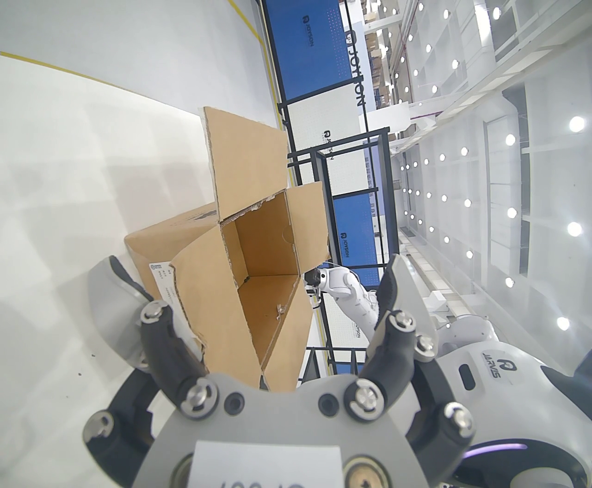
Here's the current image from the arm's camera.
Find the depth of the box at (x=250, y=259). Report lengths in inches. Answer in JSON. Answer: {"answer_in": 24.3}
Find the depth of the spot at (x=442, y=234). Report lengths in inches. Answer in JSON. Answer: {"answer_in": 218.4}
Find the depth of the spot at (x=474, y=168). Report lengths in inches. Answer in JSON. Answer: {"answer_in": 166.7}
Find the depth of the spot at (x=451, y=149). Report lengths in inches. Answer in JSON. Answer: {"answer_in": 185.5}
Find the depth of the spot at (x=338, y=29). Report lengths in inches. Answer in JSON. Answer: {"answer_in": 102.0}
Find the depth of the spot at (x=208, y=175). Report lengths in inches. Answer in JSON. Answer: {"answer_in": 20.1}
